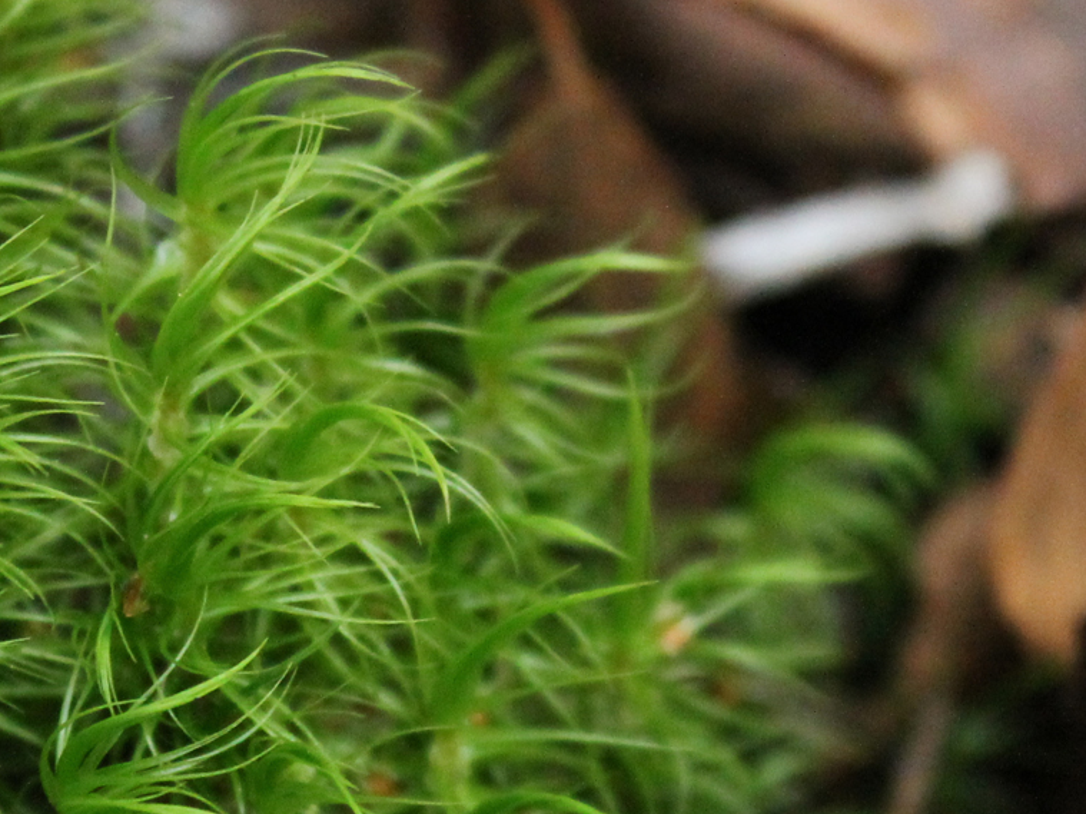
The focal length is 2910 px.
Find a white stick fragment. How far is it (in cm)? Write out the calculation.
Position in the image: (856, 225)
Edges: (707, 269), (1010, 180)
Apparent span = sqrt((1010 - 707)^2 + (269 - 180)^2) = 316 px
Physical span: about 2.0 cm
Distance from the camera = focal length * physical span / apparent span = 2910 * 2.0 / 316 = 18.4 cm
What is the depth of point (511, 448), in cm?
15.3
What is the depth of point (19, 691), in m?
0.136
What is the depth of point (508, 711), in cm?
14.5
